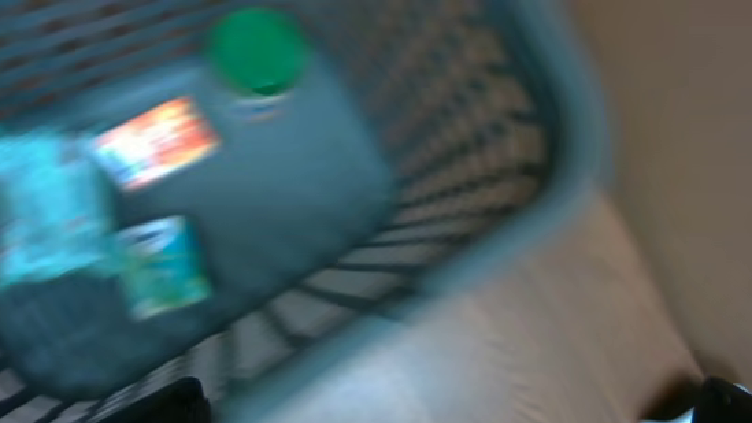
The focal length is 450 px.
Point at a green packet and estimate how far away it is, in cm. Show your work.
Position in the image: (166, 282)
Opposite edges: (147, 223), (173, 308)
Span in the image = sqrt((173 - 147)^2 + (308 - 223)^2) = 89 px
Real span: about 7.7 cm
Distance = focal length * real span / span in the image = 450 * 7.7 / 89 = 38.9 cm
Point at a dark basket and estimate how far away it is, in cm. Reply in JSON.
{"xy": [428, 193], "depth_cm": 40.7}
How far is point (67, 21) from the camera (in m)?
0.291
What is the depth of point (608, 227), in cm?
61.5
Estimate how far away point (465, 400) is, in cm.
51.4
